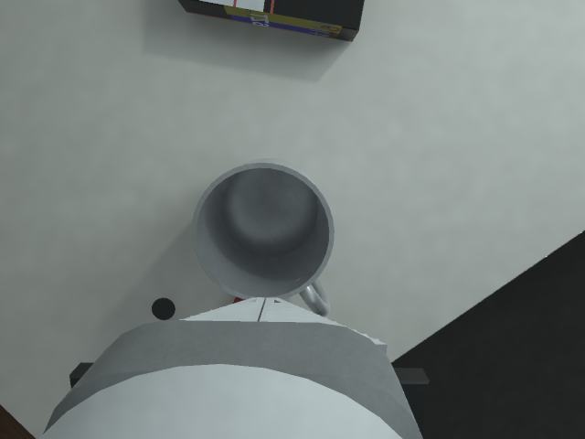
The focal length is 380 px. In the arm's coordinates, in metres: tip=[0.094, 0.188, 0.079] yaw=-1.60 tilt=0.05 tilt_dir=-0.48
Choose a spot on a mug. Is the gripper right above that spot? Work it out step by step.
Mug: pixel (265, 233)
Going straight down, the gripper lands at: (277, 224)
Gap right in the image: about -0.010 m
Gap up in the image: about -0.008 m
Image right, in the arm's axes = (cos(yaw), sin(yaw)) = (cos(-1.60), sin(-1.60)) = (-0.029, -1.000)
Image up, in the arm's axes = (-sin(yaw), cos(yaw)) = (1.000, -0.029)
Move = gap right * image right + gap up * image up = -0.010 * (-0.029, -1.000) + (-0.008) * (1.000, -0.029) = (-0.008, 0.010) m
Target = tip + move = (0.094, 0.188) + (-0.008, 0.010) = (0.086, 0.198) m
Length of the move = sqrt((-0.008)^2 + 0.010^2) = 0.013 m
Lined up (within 0.02 m)? 0.013 < 0.02, so yes
